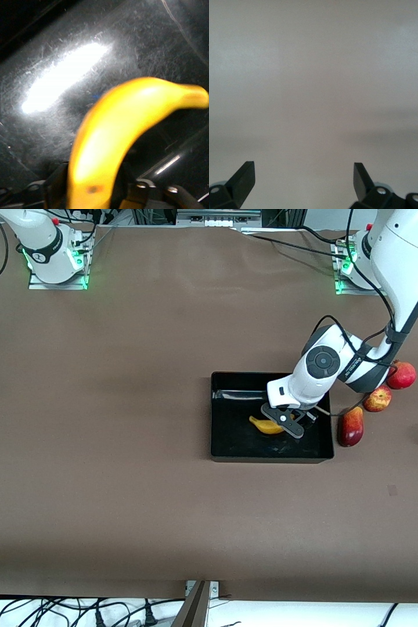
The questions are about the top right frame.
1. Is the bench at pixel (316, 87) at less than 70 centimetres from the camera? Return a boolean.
true
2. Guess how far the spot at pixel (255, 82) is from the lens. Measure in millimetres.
Its depth is about 521 millimetres.
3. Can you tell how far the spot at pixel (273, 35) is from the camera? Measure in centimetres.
Its depth is about 49.8 centimetres.
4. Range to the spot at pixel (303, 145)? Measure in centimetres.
Its depth is about 54.1 centimetres.
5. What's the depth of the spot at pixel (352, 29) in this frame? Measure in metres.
The camera is 0.484 metres from the spot at pixel (352, 29).
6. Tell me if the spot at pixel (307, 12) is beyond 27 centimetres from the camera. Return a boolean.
true
